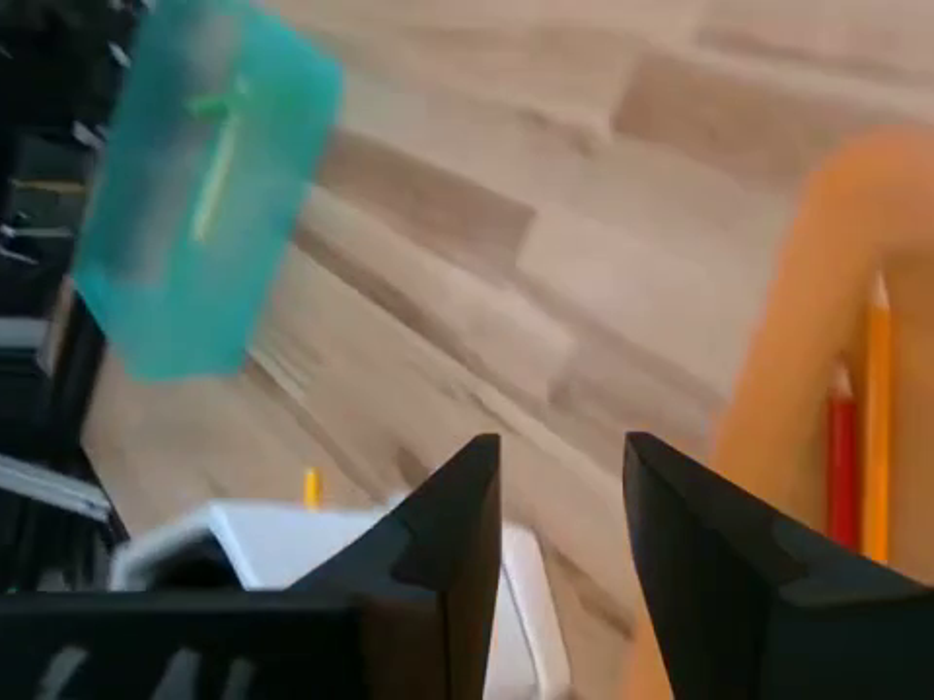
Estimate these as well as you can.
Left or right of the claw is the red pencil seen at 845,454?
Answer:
right
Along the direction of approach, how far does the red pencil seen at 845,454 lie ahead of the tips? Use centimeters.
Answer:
8.6cm
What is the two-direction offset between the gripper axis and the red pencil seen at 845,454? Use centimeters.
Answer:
9.9cm to the right, 4.9cm down
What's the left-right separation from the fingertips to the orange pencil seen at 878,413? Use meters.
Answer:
0.107m to the right
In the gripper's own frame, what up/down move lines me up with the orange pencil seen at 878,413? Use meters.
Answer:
0.034m down
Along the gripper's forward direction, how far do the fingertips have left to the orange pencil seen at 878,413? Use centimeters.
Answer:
8.6cm
